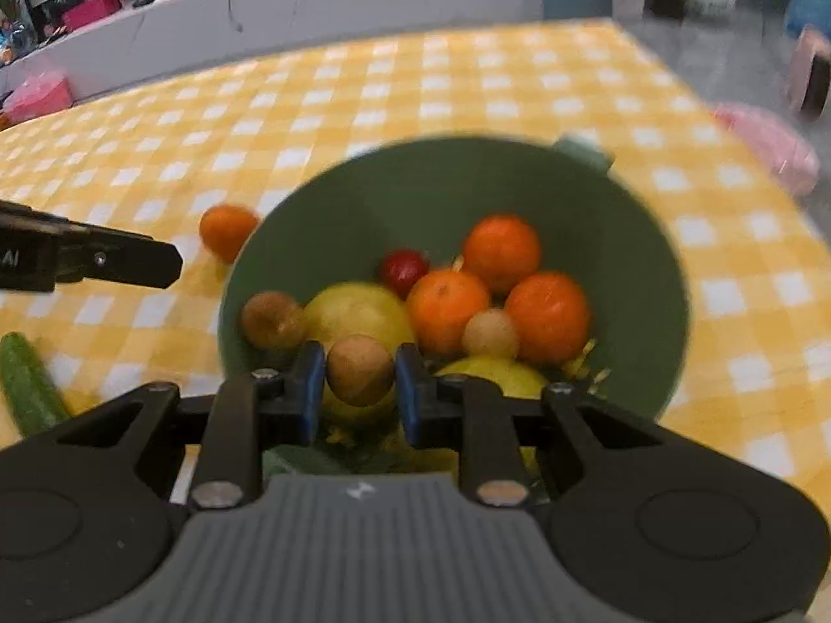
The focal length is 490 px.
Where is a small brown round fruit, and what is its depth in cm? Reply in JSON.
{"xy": [359, 365], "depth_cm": 14.1}
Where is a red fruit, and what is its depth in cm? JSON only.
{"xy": [402, 269], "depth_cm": 26.7}
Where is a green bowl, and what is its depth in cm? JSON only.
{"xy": [420, 193], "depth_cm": 27.4}
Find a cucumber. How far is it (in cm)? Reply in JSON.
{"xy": [35, 403], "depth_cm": 22.9}
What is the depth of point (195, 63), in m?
1.801
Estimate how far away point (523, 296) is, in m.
0.226
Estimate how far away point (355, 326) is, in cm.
20.4
